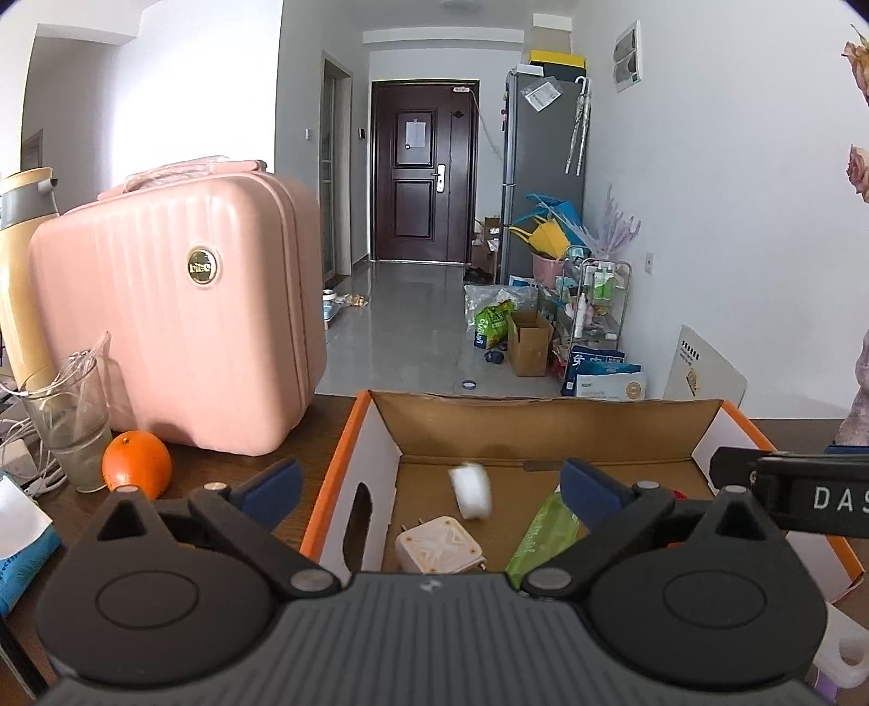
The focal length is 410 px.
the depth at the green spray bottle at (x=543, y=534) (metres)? 0.237
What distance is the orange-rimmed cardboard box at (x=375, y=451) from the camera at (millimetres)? 291
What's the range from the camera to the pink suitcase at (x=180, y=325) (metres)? 0.265
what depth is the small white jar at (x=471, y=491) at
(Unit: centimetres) 29.0
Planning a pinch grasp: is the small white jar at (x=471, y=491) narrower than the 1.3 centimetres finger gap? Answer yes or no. no
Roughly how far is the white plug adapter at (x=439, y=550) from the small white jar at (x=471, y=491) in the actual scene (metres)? 0.075
